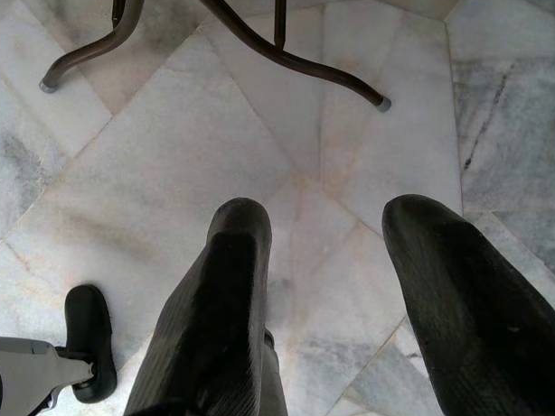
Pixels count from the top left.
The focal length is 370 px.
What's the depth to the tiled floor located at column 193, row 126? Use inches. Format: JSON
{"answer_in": 26.1}
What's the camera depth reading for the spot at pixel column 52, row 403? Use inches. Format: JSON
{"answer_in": 18.1}
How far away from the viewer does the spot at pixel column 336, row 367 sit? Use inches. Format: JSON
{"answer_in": 24.8}
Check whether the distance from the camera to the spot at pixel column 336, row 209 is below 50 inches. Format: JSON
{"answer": true}
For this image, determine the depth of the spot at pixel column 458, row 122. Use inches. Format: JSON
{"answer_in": 26.4}
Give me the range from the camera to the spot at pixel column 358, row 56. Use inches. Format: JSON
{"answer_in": 26.8}
